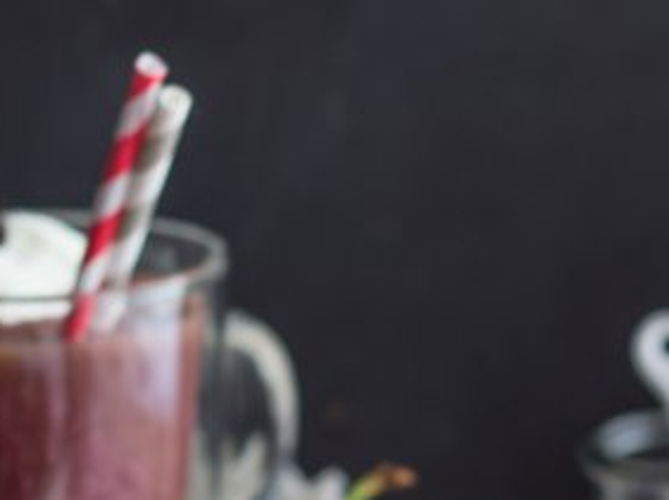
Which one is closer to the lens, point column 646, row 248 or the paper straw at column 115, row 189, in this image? Going with the paper straw at column 115, row 189.
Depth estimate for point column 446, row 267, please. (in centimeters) Somewhere near 98cm.
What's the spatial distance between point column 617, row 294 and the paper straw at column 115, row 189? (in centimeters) Roughly 22cm.
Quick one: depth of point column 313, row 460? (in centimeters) Maybe 101cm.
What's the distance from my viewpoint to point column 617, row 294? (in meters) Looks like 0.97m.
